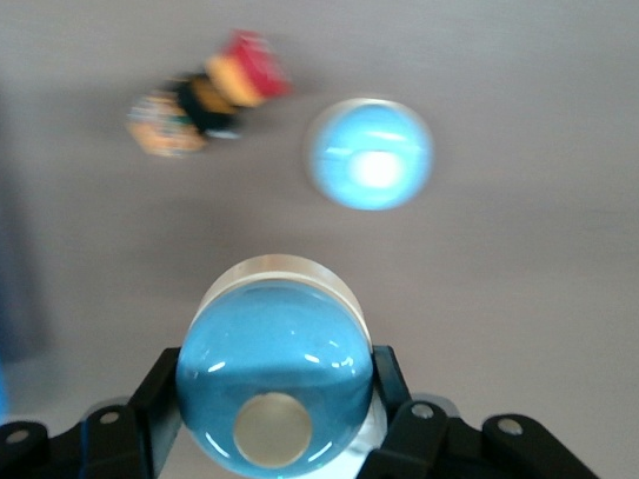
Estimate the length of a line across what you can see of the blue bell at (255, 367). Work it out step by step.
Physical span: about 5.5 cm
Edges: (177, 367), (372, 367)
Span in the image = 372 - 177 = 195 px
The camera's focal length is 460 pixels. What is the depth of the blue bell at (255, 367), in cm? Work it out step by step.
Distance = focal length * physical span / span in the image = 460 * 5.5 / 195 = 13.0 cm
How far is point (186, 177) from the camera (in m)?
0.275
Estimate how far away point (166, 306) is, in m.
0.303
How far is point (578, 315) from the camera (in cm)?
30.0
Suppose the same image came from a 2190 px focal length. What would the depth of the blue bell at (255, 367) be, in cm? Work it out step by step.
Distance = focal length * physical span / span in the image = 2190 * 5.5 / 195 = 61.8 cm
